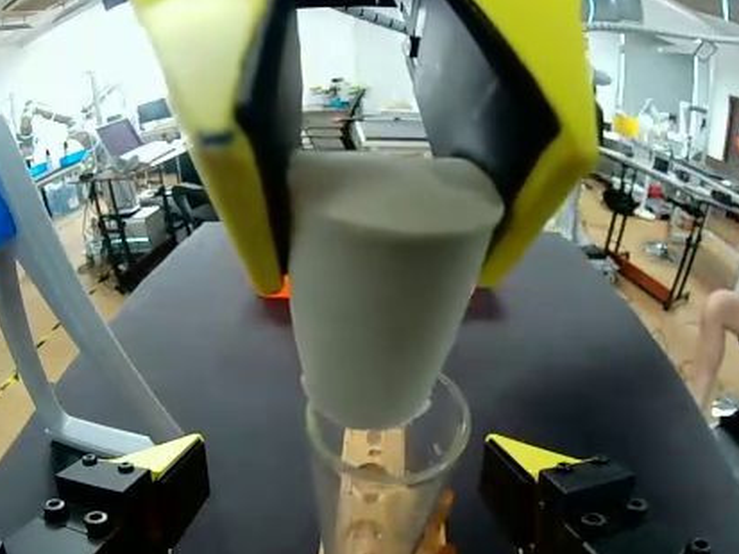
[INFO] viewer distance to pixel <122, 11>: 3466 mm
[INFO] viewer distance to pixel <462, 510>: 221 mm
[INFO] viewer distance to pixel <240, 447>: 264 mm
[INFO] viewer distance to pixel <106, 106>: 2358 mm
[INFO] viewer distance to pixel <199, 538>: 190 mm
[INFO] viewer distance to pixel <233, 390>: 319 mm
